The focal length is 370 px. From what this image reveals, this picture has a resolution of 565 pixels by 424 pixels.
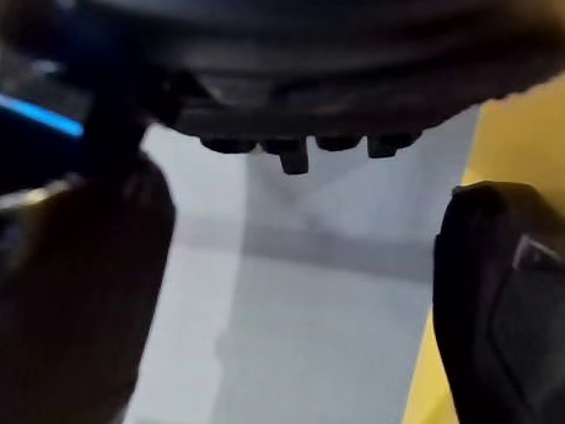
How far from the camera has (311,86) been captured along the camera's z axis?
0.061 metres

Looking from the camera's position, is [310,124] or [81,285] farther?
[310,124]

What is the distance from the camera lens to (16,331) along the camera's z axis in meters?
0.047

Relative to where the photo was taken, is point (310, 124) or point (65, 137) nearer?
point (65, 137)

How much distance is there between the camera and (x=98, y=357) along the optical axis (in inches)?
2.40

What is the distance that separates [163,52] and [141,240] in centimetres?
3.2

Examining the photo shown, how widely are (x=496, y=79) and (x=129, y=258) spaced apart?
64mm

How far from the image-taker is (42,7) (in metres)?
0.042

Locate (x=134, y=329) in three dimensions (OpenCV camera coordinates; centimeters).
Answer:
(-2.8, 2.2, 6.9)

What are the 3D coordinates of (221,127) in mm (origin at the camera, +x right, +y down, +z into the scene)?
(-13, -18, 81)

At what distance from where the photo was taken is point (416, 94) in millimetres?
60

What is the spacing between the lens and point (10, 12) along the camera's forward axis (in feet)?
0.143

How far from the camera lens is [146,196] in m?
0.064

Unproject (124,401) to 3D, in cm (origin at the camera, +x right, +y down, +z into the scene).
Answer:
(-3.1, 3.8, 7.3)

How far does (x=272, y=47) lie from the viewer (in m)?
0.050

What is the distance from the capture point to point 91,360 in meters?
0.060

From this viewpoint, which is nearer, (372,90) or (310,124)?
(372,90)

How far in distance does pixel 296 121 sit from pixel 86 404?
64mm

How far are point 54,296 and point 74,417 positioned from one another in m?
0.023
